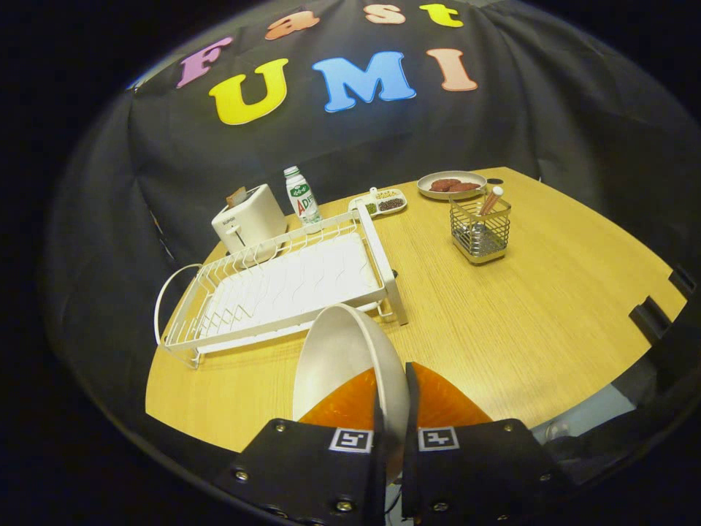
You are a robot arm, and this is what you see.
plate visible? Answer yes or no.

Yes.

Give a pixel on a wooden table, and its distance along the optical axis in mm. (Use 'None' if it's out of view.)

(547, 315), 200 millimetres

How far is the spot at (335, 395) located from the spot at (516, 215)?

488 millimetres.

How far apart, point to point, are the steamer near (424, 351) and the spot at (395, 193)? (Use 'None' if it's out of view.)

None

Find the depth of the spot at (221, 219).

471 millimetres.

